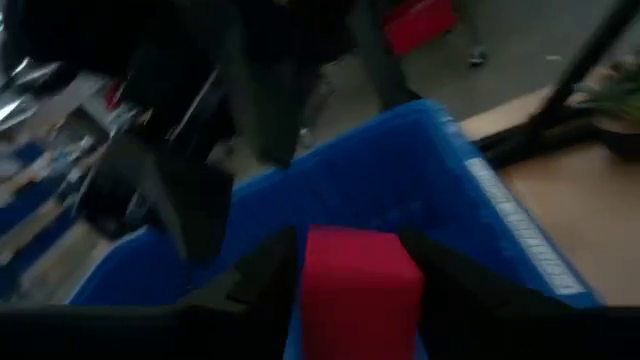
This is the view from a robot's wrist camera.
### depth of the flat-faced red plastic block at (363, 279)
Measure in cm.
7.8

